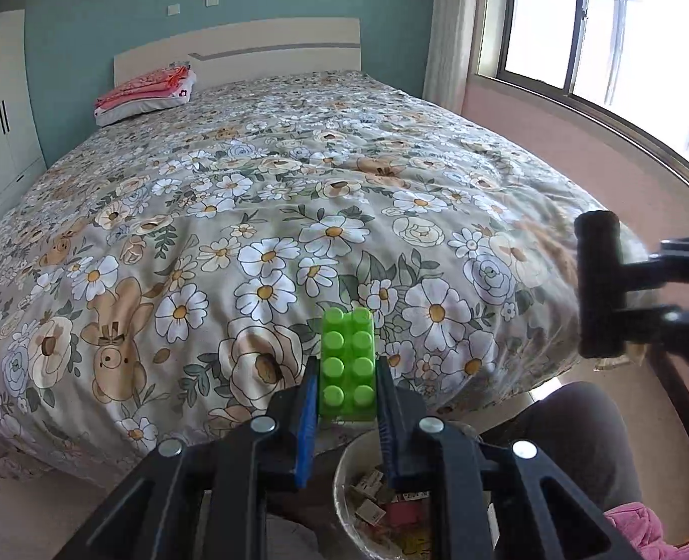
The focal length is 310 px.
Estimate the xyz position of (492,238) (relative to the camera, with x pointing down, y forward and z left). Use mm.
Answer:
(-57, 374, -197)

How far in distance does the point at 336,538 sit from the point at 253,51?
240.7cm

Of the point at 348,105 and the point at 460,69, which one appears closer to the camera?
the point at 348,105

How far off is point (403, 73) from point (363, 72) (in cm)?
36.3

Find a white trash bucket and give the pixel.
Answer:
(347, 480)

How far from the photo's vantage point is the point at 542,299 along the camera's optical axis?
330 millimetres

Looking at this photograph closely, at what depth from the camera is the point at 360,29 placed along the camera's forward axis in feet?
5.536

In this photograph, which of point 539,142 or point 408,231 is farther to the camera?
point 539,142

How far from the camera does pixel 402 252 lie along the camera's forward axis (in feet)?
1.122

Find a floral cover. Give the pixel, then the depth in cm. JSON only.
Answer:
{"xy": [272, 199], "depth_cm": 45.8}

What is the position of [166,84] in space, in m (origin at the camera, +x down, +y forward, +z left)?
(-1.126, 1.274, 1.019)

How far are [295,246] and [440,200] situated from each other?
24.5 centimetres

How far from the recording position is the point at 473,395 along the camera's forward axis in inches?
15.05

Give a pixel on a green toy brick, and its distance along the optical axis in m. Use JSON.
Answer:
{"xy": [348, 362], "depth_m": 0.113}

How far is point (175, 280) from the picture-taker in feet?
1.017

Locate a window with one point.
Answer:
(598,33)

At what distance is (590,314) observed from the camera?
0.428 feet

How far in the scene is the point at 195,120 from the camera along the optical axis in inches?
39.58

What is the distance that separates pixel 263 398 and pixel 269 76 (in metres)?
2.189

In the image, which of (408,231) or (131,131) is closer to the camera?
(408,231)

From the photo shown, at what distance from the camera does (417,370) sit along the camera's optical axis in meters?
0.300
